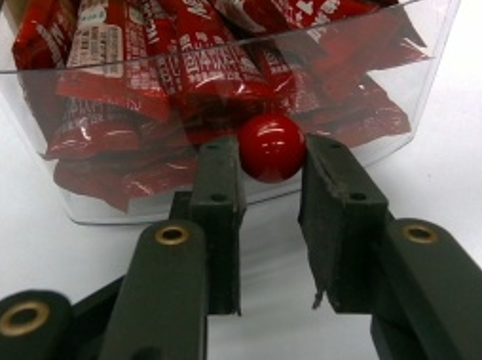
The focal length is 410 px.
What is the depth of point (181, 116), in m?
0.10
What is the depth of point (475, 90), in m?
0.20
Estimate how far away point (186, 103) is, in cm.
9.8
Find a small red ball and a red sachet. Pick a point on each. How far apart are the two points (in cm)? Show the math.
Small red ball: pixel (268, 135), depth ≈ 9.6 cm
Red sachet: pixel (126, 84), depth ≈ 9.0 cm
Gap in the image plane ≈ 3.4 cm
Depth gap = 9.6 - 9.0 = 0.6 cm
Total distance = sqrt(gap in the image plane^2 + depth gap^2) = sqrt(3.4^2 + 0.6^2) = 3.5 cm
